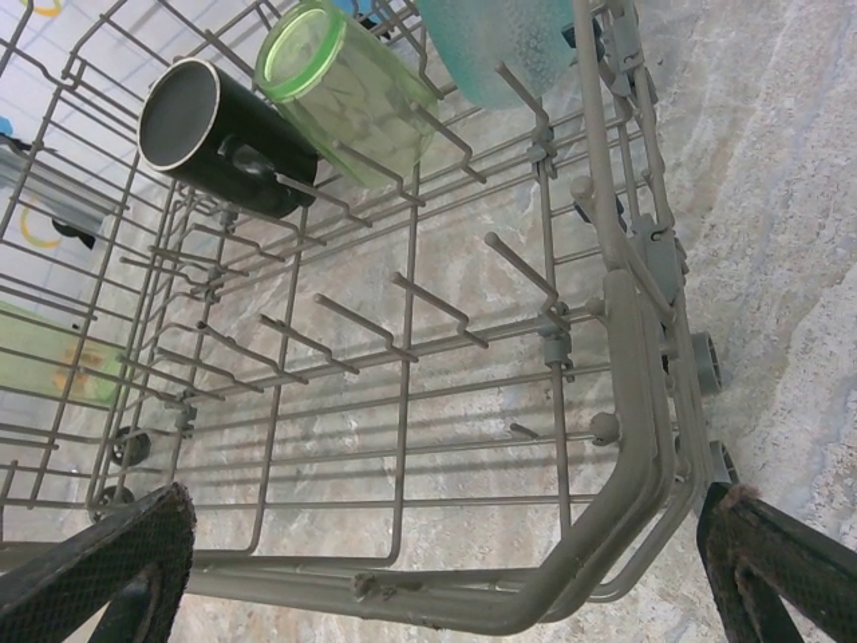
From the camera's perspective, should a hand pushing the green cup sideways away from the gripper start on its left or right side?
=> right
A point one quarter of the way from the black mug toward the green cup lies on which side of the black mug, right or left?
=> right
